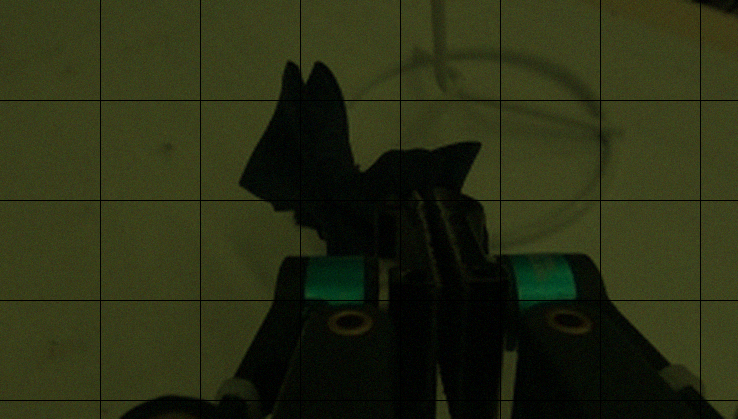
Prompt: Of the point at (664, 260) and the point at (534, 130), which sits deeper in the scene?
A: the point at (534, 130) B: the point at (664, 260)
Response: A

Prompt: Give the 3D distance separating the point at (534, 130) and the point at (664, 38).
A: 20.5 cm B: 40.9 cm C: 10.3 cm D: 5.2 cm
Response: C

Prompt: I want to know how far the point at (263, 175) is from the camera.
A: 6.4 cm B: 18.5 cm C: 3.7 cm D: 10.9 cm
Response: B

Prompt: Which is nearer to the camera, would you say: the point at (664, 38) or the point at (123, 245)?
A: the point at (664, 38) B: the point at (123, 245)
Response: B

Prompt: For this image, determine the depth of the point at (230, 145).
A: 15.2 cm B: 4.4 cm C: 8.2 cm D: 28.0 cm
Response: D

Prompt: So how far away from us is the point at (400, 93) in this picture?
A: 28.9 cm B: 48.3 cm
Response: A

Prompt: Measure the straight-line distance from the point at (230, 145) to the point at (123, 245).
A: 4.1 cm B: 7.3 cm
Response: B

